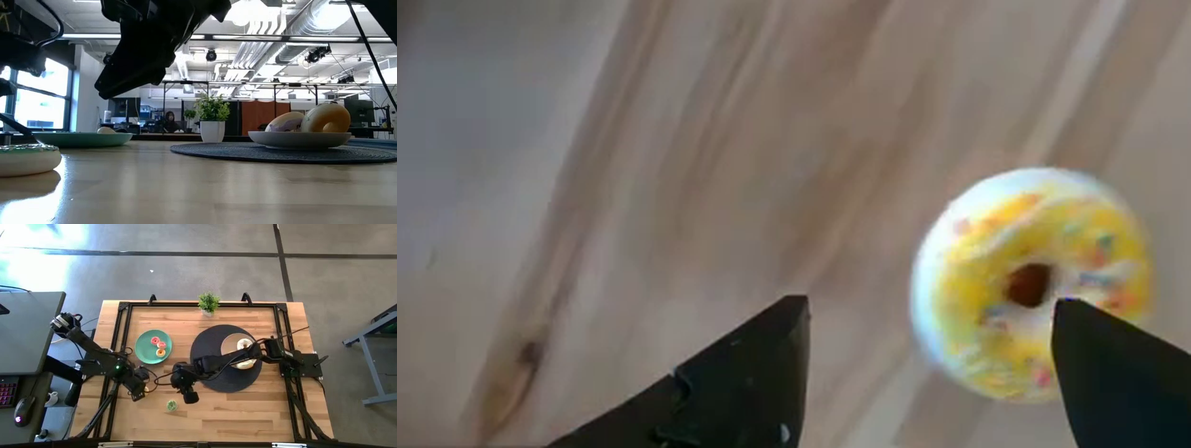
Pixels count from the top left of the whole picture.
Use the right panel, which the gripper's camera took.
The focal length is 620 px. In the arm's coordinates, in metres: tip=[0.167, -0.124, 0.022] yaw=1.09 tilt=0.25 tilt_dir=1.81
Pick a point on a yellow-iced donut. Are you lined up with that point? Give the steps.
Yellow-iced donut: pixel (1035, 279)
Going straight down, the gripper lands at: (894, 268)
Error right in the image ≈ 0.028 m
Error up in the image ≈ 0.000 m
Image right, in the arm's axes = (cos(yaw), sin(yaw)) = (cos(1.09), sin(1.09)) = (0.462, 0.887)
Image up, in the arm's axes = (-sin(yaw), cos(yaw)) = (-0.887, 0.462)
Move = error right × image right + error up × image up = 0.028 × (0.462, 0.887) + 0.000 × (-0.887, 0.462) = (0.013, 0.025) m
New position = tip + move = (0.167, -0.124) + (0.013, 0.025) = (0.180, -0.099) m
Distance to move = √(0.013² + 0.025²) = 0.028 m
Lined up (within 0.02 m)? 0.028 ≥ 0.02, so no
